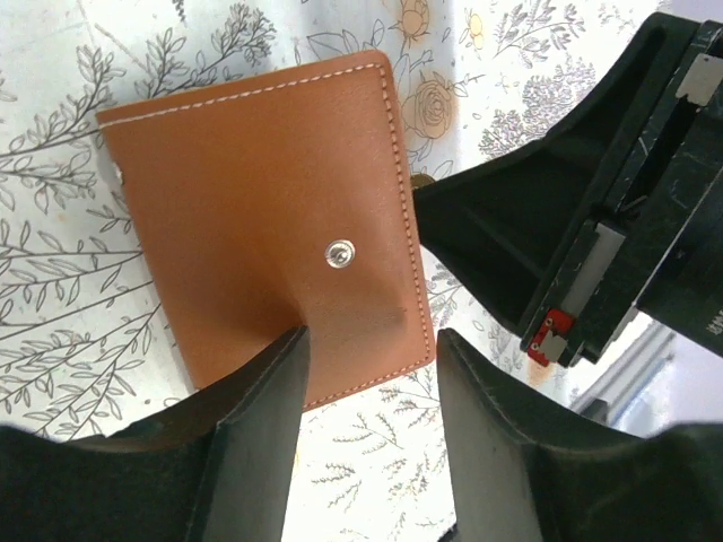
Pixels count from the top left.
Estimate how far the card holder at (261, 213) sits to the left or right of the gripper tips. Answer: About 3.1 centimetres to the left, I think.
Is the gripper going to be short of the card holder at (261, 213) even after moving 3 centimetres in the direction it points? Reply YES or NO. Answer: NO
